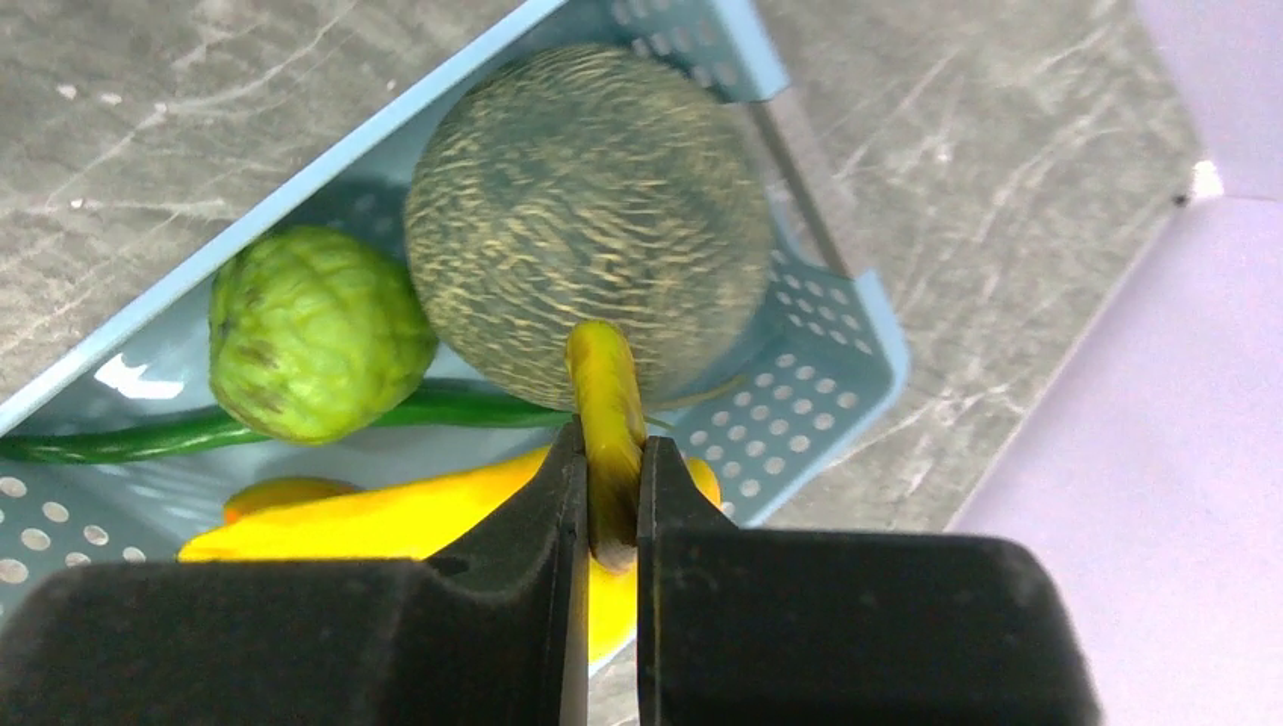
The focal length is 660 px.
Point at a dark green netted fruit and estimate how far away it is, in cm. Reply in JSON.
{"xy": [590, 212], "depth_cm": 17.9}
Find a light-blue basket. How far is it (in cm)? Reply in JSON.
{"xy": [822, 354], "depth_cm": 32.2}
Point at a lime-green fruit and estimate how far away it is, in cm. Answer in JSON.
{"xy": [323, 339], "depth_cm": 19.7}
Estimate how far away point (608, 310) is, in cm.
18.3
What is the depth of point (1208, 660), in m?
0.382
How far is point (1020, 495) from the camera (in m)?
0.504
